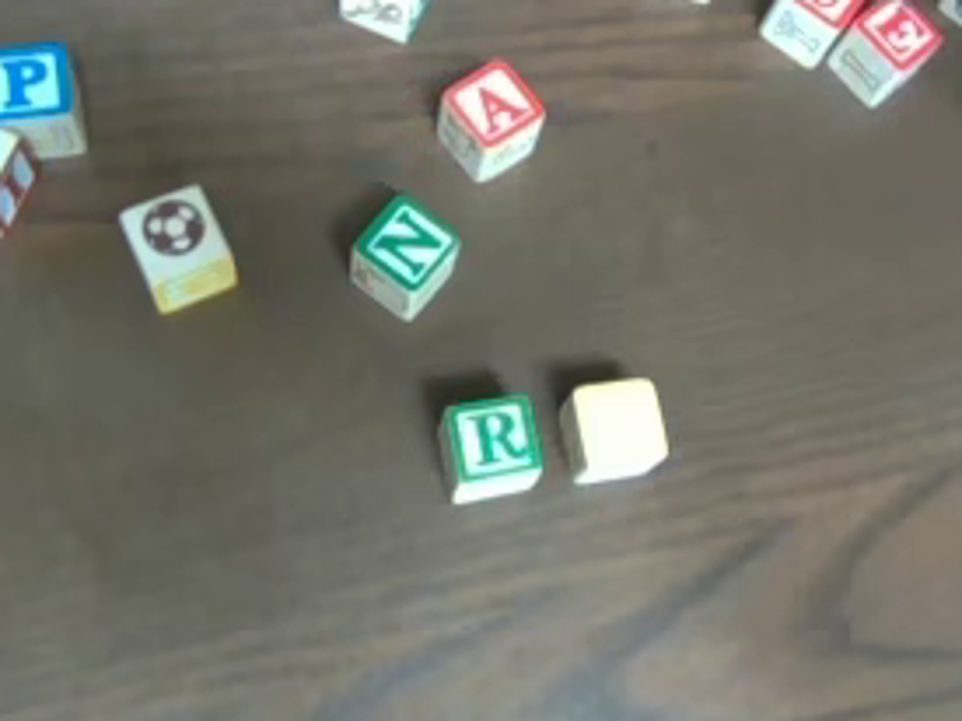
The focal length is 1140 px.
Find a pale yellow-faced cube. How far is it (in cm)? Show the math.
Location: (610, 414)
Opposite edges: (563, 439), (663, 422)
Apparent span = sqrt((663 - 563)^2 + (439 - 422)^2) = 101 px
True span ≈ 3.6 cm
Depth = focal length * true span / apparent span = 1140 * 3.6 / 101 = 40.6 cm
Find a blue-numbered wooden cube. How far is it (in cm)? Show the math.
Location: (29, 82)
Opposite edges: (34, 47), (34, 152)
Apparent span = 152 - 47 = 105 px
True span ≈ 3.7 cm
Depth = focal length * true span / apparent span = 1140 * 3.7 / 105 = 40.2 cm
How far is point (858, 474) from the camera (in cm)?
44.8
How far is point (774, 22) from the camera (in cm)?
48.8
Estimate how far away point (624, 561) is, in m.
0.421
